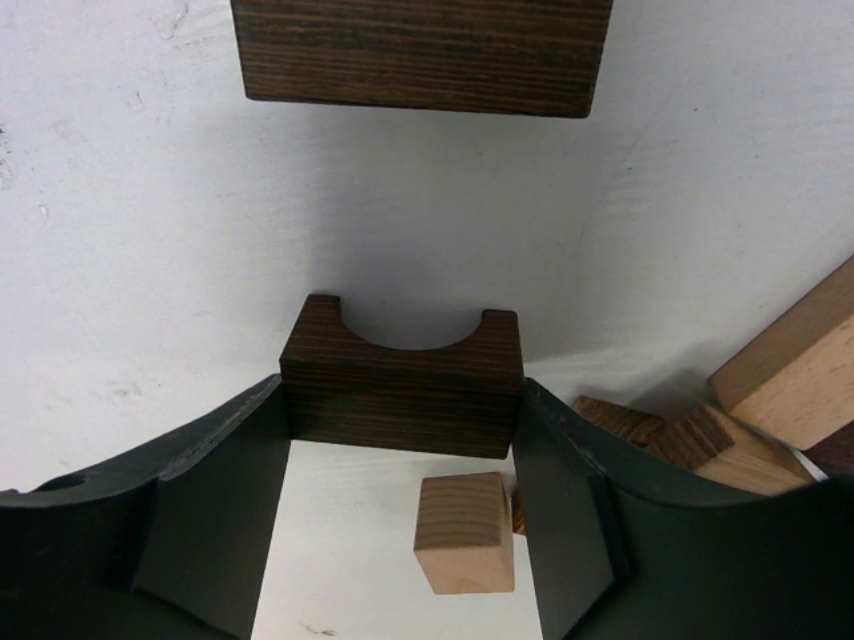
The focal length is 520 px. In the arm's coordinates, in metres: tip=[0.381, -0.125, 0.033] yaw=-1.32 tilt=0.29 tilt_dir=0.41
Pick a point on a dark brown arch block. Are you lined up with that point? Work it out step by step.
Dark brown arch block: pixel (400, 380)
Where the gripper would land: (402, 387)
Error right in the picture ≈ 0.002 m
Error up in the picture ≈ 0.015 m
Picture right, in the arm's axes = (cos(yaw), sin(yaw)) = (cos(-1.32), sin(-1.32)) = (0.248, -0.969)
Picture up, in the arm's axes = (-sin(yaw), cos(yaw)) = (0.969, 0.248)
Move = error right · picture right + error up · picture up = 0.002 · (0.248, -0.969) + 0.015 · (0.969, 0.248) = (0.015, 0.002) m
Goal = tip + move = (0.381, -0.125) + (0.015, 0.002) = (0.396, -0.123) m
Length of the move = √(0.015² + 0.002²) = 0.015 m
Lined up (within 0.02 m)? 0.015 < 0.02, so yes
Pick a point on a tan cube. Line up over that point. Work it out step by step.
Tan cube: pixel (463, 531)
Where the gripper would land: (402, 387)
Error right in the picture ≈ 0.021 m
Error up in the picture ≈ -0.056 m
Picture right, in the arm's axes = (cos(yaw), sin(yaw)) = (cos(-1.32), sin(-1.32)) = (0.248, -0.969)
Picture up, in the arm's axes = (-sin(yaw), cos(yaw)) = (0.969, 0.248)
Move = error right · picture right + error up · picture up = 0.021 · (0.248, -0.969) + (-0.056) · (0.969, 0.248) = (-0.049, -0.034) m
Goal = tip + move = (0.381, -0.125) + (-0.049, -0.034) = (0.332, -0.159) m
Length of the move = √((-0.049)² + (-0.034)²) = 0.060 m
Lined up already (within 0.02 m)? 0.060 ≥ 0.02, so no
